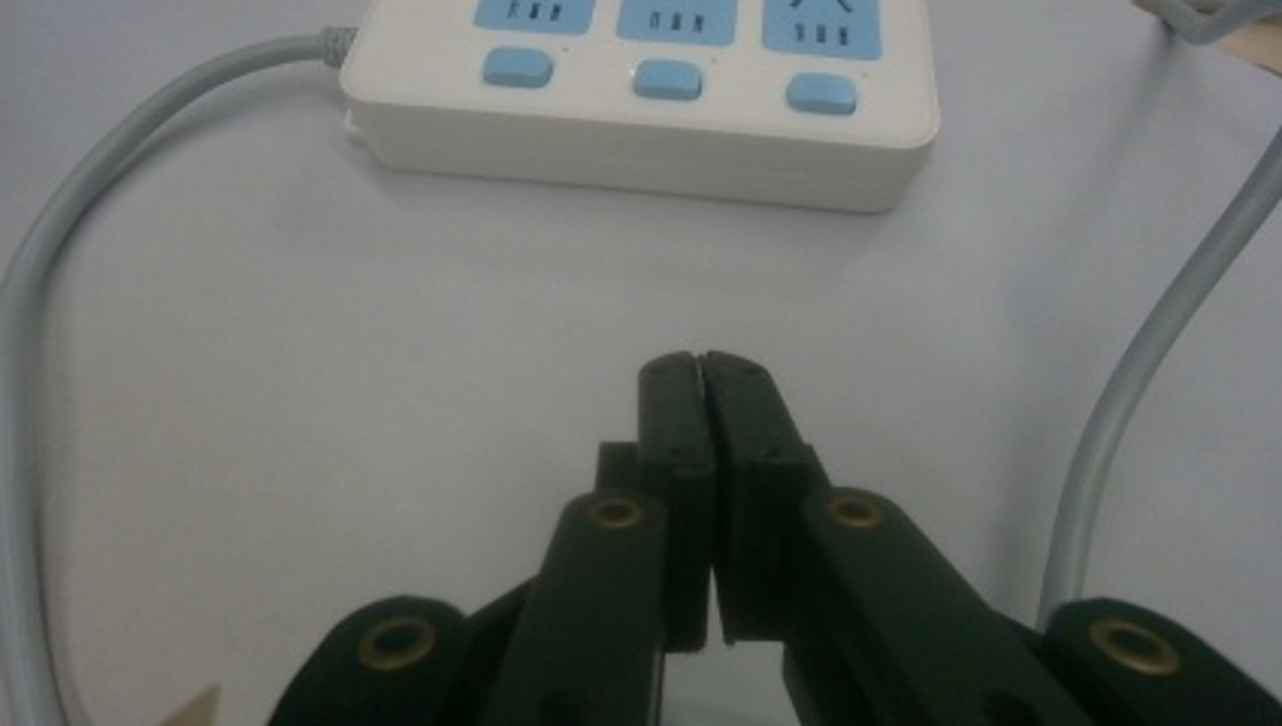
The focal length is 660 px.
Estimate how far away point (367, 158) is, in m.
0.205
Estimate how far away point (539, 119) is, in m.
0.177
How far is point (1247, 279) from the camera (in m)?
0.191
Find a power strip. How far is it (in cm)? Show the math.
Position in the image: (727, 98)
Endpoints: (349, 105), (935, 105)
Size in the image = 935 - 349 = 586 px
True size ≈ 16.1 cm
Depth = focal length · true size / size in the image = 660 · 16.1 / 586 = 18.1 cm
